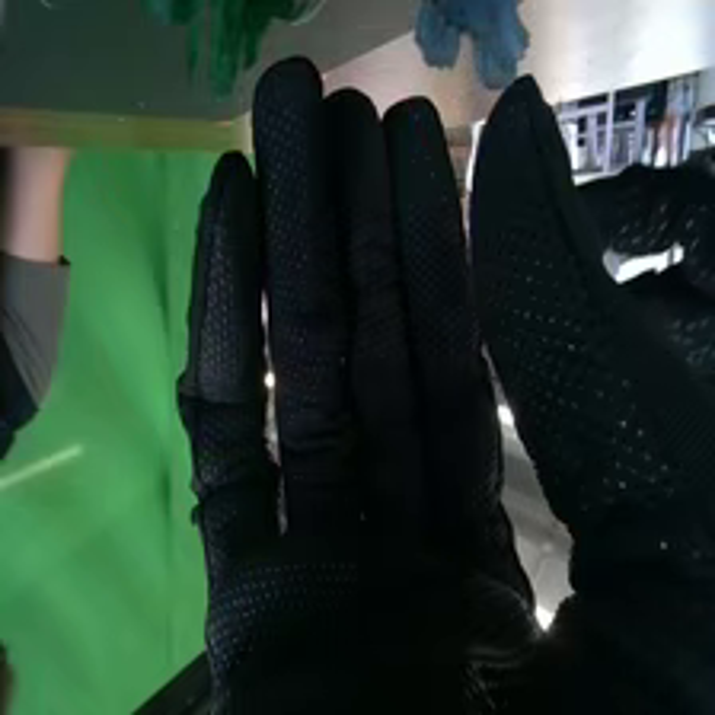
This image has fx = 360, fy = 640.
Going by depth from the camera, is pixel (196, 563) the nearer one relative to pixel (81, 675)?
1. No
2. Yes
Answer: 1
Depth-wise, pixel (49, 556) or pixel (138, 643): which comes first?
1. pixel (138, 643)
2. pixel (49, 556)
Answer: 2
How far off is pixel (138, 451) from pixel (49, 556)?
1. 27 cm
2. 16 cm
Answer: 1
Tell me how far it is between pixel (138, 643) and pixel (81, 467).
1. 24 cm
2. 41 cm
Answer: 2
